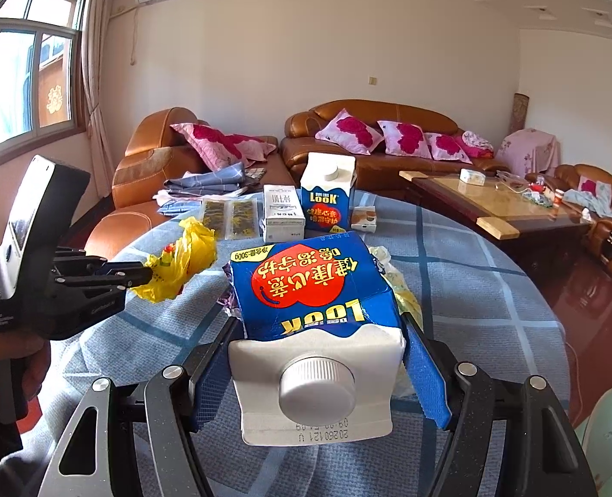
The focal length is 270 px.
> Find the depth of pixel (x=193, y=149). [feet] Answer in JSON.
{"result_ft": 4.7}
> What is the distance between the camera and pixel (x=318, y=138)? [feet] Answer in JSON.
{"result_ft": 7.0}
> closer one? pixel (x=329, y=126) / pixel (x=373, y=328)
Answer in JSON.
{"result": "pixel (x=373, y=328)"}
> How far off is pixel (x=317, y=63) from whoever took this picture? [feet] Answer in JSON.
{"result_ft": 7.4}
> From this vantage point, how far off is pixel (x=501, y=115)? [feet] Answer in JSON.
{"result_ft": 9.1}
